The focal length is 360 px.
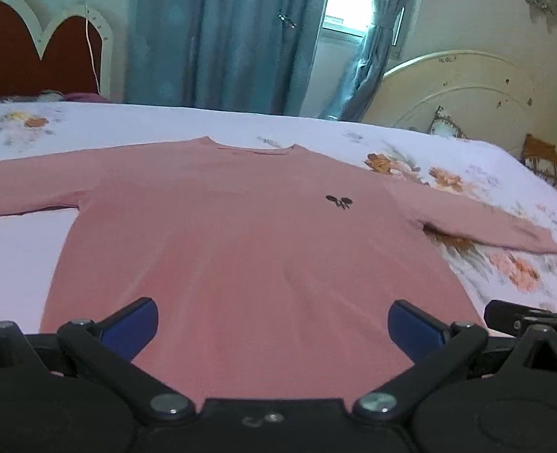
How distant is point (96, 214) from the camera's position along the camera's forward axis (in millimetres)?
412

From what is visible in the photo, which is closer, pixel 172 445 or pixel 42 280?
pixel 172 445

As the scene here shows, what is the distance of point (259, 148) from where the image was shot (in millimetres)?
694

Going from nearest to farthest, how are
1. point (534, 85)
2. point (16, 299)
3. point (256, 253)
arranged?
point (16, 299)
point (256, 253)
point (534, 85)

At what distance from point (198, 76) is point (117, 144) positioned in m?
1.072

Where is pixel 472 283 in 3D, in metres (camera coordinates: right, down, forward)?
(0.279, 0.084, 0.452)

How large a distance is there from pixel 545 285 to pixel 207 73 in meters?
1.538

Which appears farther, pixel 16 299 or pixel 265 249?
pixel 265 249

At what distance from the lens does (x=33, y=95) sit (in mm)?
1361

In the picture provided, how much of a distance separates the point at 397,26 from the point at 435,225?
146.7 cm

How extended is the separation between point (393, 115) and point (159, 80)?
121.9 centimetres

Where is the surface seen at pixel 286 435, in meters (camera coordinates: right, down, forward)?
(0.001, 0.036, 0.053)

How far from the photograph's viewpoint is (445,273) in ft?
1.502

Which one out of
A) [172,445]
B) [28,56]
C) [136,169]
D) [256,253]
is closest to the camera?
[172,445]

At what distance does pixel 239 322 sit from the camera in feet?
1.064

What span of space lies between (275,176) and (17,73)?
1.655 metres

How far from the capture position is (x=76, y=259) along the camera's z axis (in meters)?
0.340

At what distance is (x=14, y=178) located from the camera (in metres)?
0.438

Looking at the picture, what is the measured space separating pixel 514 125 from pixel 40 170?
96.93 inches

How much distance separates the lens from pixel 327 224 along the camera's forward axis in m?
0.503

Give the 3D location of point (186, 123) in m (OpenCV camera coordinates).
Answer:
(-0.203, -0.226, 0.743)

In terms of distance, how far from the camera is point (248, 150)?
0.661m

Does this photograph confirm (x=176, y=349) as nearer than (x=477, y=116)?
Yes
